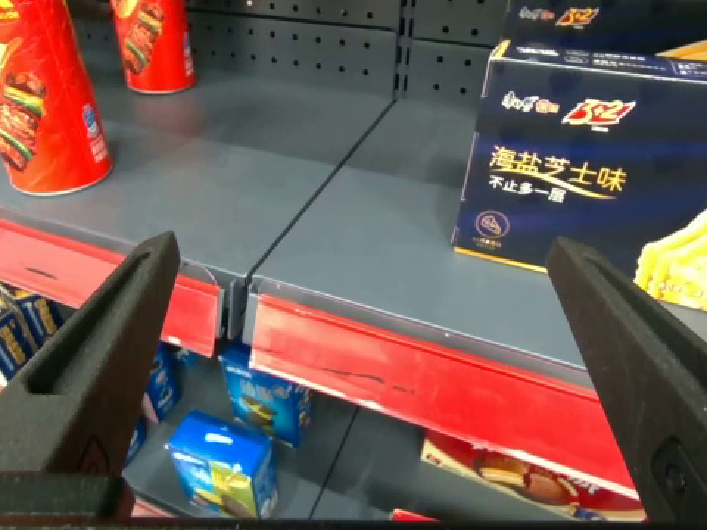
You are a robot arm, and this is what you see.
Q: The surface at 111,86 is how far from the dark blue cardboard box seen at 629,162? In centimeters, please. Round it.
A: 48 centimeters
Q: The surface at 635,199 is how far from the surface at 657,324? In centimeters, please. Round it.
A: 16 centimeters
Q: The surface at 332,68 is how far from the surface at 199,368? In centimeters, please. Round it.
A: 44 centimeters
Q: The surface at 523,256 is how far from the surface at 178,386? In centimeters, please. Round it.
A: 53 centimeters
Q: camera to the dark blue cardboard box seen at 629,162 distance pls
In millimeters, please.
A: 217 millimeters
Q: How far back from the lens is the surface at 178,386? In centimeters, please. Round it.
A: 64 centimeters
